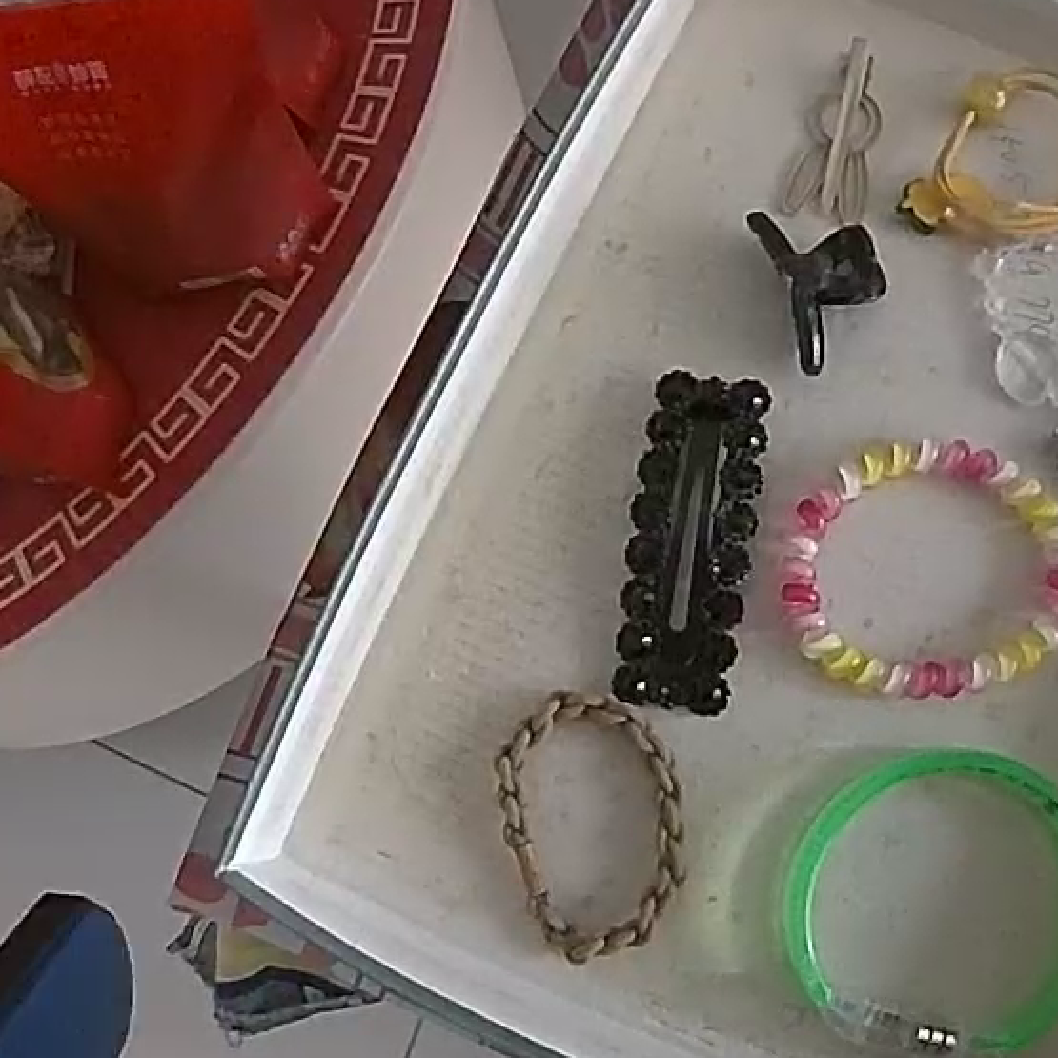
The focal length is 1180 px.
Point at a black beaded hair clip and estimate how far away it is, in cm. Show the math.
Location: (702, 441)
Edges: (668, 708), (713, 380)
Size in pixels = sqrt((713 - 668)^2 + (708 - 380)^2) = 331 px
Physical size ≈ 7.8 cm
Distance from the camera = focal length * physical size / size in pixels = 1180 * 7.8 / 331 = 27.8 cm
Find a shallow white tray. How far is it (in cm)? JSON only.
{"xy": [481, 586], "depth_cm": 28.0}
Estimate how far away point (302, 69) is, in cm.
49.9
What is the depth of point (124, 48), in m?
0.351
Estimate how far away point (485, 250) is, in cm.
26.4
